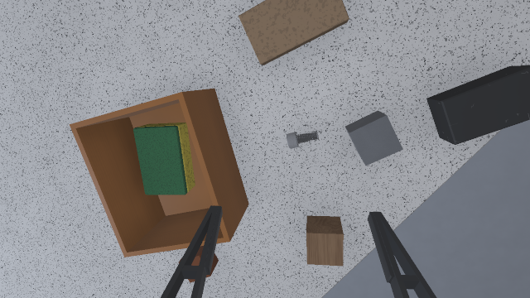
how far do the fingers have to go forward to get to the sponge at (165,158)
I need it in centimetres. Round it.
Moving straight along its axis, the tool tip reaches the level of the sponge at (165,158) after 18 centimetres.

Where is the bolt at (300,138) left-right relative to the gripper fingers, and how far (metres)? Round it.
Relative to the jaws, the side-to-side position of the bolt at (300,138) is 0.02 metres to the right.

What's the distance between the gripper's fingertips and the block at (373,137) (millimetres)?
The block at (373,137) sits 198 millimetres from the gripper's fingertips.

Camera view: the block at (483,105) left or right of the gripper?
To line up with the block at (483,105), the gripper must shift right.

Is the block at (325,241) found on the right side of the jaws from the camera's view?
yes

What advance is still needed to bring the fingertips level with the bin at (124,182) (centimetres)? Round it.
The approach depth from the fingertips to the bin at (124,182) is about 15 centimetres.

